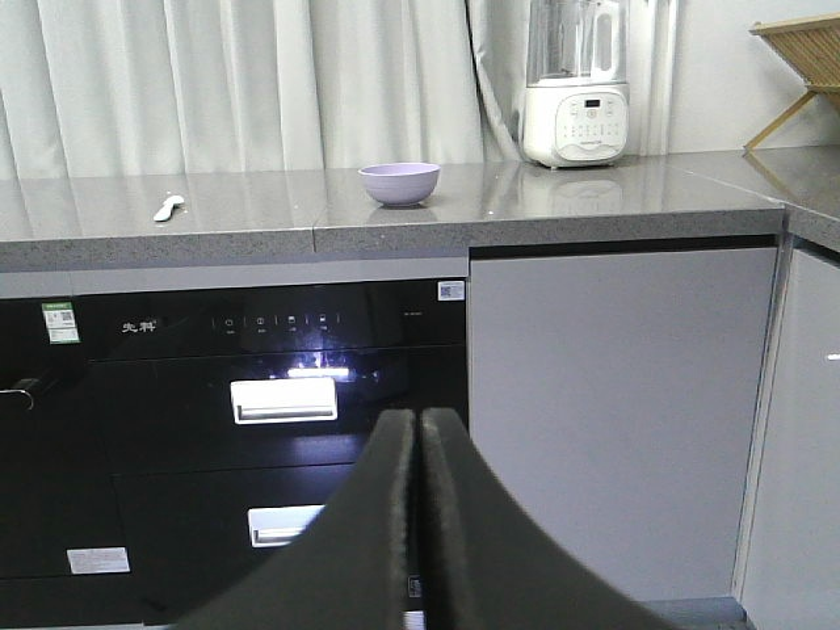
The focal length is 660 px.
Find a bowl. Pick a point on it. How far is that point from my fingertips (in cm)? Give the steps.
Where the fingertips would meet: pixel (419, 458), depth ≈ 12.0 cm
Bowl: pixel (403, 183), depth ≈ 101.8 cm
Forward = object depth - fingertip depth = 101.8 - 12.0 = 89.8 cm
Right of the fingertips ≈ -2.4 cm
Down from the fingertips ≈ -20.3 cm
Distance = √(forward² + right² + down²) = √(89.8² + (-2.4)² + (-20.3)²) = 92.1 cm
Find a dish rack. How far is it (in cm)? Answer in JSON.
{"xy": [806, 42], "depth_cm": 129.8}
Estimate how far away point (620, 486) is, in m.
1.112
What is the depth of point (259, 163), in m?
1.554
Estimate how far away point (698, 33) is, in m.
1.471
